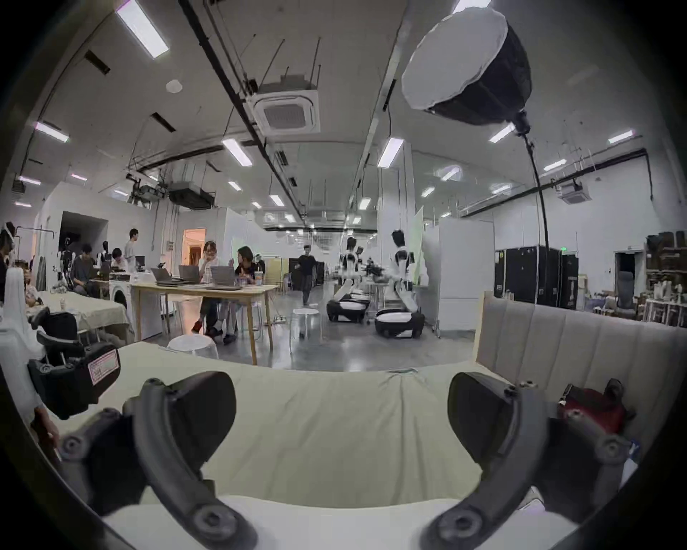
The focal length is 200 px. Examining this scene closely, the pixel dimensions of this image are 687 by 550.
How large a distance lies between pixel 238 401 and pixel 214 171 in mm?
9400

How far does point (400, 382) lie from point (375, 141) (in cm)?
653.2

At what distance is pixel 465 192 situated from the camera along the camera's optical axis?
7.148 metres

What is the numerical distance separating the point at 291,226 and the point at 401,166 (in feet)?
17.491

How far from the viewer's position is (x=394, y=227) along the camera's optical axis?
18.753ft

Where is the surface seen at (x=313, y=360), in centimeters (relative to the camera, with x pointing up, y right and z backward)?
(-90.6, -31.5, -202.7)

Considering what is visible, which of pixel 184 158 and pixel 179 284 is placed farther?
pixel 184 158

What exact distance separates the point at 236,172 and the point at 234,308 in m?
7.155

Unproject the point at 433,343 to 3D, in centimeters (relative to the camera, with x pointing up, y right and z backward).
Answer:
(-92.0, 122.3, -249.5)

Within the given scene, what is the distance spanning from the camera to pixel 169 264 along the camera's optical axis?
5588 mm

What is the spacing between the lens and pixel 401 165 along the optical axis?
5592mm

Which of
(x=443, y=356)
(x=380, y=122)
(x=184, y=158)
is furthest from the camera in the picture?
(x=380, y=122)

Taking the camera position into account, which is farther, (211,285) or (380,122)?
(380,122)

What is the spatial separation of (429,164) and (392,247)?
137.64 inches

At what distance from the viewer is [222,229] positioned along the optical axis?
601.9 centimetres

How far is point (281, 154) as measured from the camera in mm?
6160

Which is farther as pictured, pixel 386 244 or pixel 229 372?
pixel 386 244

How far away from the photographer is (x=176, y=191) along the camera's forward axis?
452.0 cm

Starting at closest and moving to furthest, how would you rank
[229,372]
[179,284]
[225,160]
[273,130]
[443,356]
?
[229,372] < [179,284] < [443,356] < [273,130] < [225,160]

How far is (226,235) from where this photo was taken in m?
6.168

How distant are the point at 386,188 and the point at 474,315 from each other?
446.3 cm

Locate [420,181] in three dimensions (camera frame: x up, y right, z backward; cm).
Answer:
(356.8, 290.0, -685.1)

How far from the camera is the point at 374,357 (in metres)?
2.130
